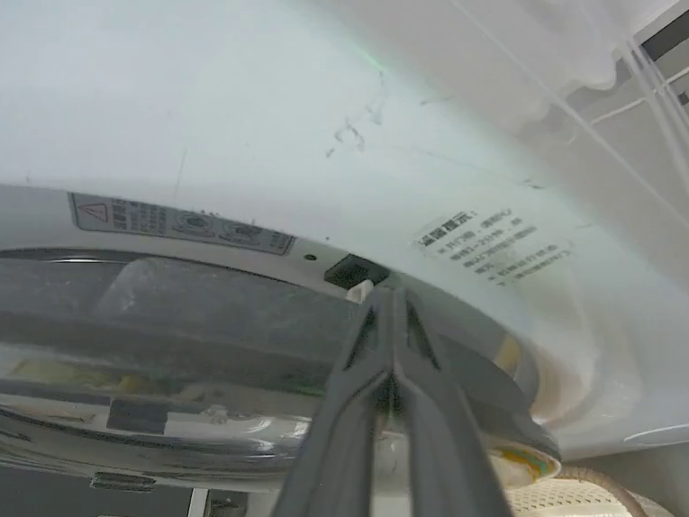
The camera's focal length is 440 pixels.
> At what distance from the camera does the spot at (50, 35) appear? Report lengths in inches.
3.6
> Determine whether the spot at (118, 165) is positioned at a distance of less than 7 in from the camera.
Yes
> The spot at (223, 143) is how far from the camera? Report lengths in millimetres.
113
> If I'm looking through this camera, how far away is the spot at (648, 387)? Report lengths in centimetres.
24.4
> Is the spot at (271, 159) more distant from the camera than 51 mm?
Yes
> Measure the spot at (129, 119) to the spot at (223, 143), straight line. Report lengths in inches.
0.8
